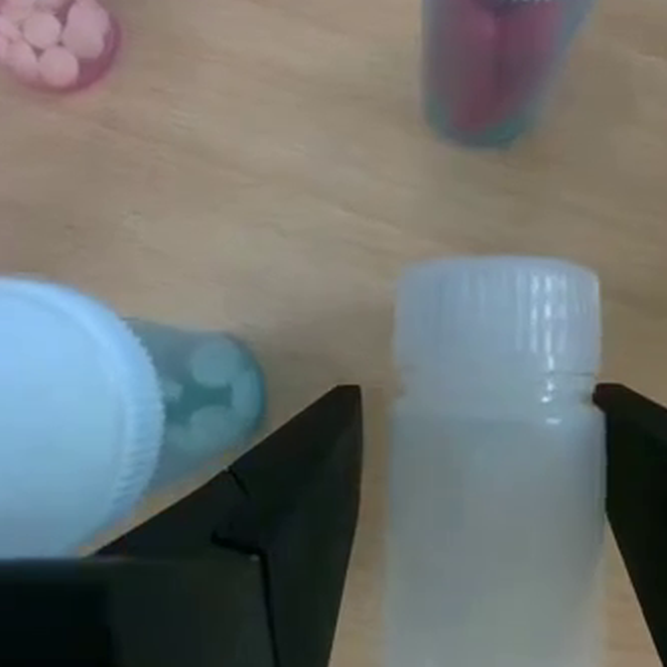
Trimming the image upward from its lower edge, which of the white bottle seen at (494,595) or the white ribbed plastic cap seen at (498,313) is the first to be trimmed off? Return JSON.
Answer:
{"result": "the white bottle"}
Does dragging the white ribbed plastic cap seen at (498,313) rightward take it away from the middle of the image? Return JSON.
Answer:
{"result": "yes"}
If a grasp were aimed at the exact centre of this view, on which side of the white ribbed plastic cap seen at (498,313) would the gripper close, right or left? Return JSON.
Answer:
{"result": "left"}
